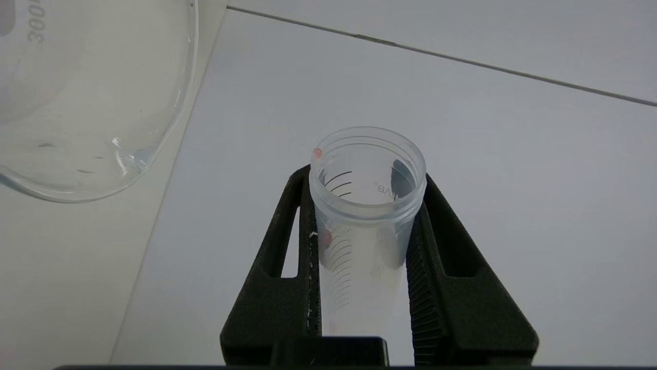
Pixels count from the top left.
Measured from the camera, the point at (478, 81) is 37.4 cm away.
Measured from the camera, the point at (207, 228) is 32.9 cm away.
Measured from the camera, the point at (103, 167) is 23.5 cm away.
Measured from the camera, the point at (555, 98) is 37.6 cm away.
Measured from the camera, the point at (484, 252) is 33.7 cm away.
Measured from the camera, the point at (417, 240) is 12.9 cm away.
